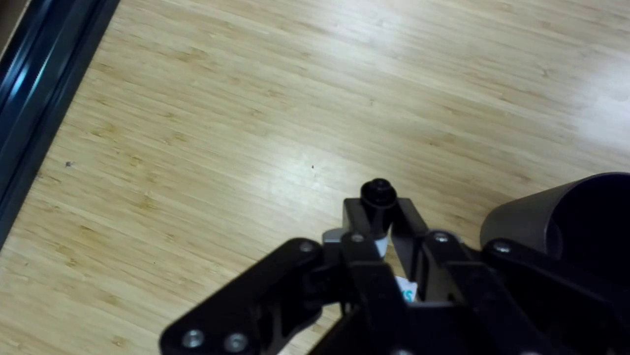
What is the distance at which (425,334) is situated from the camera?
8.0 cm

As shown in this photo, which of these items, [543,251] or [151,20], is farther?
[151,20]

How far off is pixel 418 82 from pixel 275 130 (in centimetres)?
14.6

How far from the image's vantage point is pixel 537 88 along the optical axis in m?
0.342

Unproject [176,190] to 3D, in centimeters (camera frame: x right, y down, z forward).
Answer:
(-13.5, 1.1, 35.2)

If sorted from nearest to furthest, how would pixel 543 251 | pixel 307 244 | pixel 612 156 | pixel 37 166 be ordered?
pixel 307 244 → pixel 543 251 → pixel 612 156 → pixel 37 166

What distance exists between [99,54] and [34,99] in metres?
0.076

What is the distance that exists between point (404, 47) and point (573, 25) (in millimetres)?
161

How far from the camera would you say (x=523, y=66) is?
34.5 cm

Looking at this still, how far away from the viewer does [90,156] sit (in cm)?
36.2

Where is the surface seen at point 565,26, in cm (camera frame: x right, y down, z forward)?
(24.1, -14.7, 34.7)

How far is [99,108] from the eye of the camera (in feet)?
1.207

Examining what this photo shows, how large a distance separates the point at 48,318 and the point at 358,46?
39.7cm

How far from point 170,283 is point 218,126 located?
0.156 m

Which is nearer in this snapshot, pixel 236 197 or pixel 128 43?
pixel 236 197

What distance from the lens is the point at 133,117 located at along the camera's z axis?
0.364 metres

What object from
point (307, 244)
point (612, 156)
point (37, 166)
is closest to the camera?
point (307, 244)

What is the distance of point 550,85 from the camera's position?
0.341m

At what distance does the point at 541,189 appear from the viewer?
0.330 metres

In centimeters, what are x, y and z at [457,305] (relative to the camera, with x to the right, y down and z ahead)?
(3.8, 3.4, 9.6)

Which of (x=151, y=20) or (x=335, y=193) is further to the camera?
(x=151, y=20)

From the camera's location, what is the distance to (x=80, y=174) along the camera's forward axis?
1.181ft

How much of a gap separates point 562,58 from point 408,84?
0.147 metres
